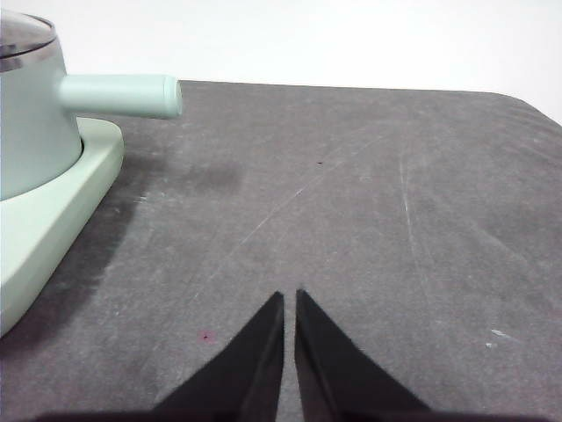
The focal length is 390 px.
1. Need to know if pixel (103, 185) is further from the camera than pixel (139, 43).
No
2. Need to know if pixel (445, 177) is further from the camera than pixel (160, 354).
Yes
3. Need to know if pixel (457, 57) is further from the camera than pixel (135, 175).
Yes
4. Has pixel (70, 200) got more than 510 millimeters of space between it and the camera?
No
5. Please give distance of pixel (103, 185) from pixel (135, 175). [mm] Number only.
87
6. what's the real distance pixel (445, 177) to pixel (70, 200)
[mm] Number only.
372
